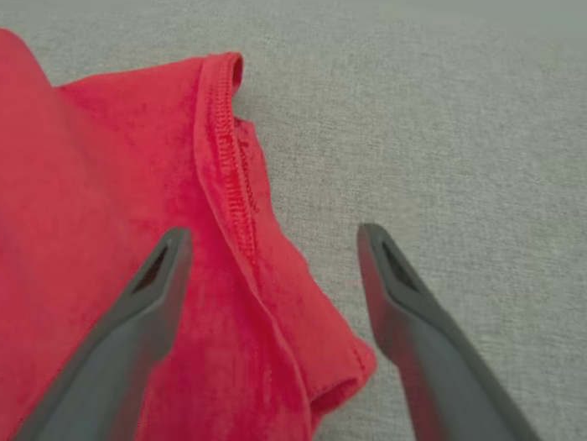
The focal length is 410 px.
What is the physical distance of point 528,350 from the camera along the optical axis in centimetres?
16.3

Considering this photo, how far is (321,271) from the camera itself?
167 millimetres

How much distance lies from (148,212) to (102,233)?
0.02m

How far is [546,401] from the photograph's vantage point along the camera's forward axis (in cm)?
15.4

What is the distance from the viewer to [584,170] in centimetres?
22.2

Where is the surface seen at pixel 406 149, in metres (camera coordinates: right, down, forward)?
(0.056, -0.035, 0.210)

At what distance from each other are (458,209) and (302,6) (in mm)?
184

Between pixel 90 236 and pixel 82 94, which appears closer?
pixel 90 236

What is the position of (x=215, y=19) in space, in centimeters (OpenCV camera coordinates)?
(-5.0, -12.9, 25.8)

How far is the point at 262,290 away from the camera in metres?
0.14

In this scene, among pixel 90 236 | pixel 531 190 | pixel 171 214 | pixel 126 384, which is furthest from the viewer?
pixel 531 190

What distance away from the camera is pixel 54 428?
5.6 cm

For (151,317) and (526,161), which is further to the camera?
(526,161)

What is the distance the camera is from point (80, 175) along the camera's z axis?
0.13 meters

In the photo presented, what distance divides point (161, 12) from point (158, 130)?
13.7cm

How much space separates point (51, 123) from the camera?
0.445 ft

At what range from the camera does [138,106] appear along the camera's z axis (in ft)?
0.56

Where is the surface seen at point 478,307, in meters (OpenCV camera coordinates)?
(0.072, 0.034, 0.170)

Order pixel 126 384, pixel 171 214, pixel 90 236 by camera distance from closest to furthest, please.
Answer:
pixel 126 384 < pixel 90 236 < pixel 171 214

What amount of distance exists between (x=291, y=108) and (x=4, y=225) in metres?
0.14

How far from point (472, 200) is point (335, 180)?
0.210ft
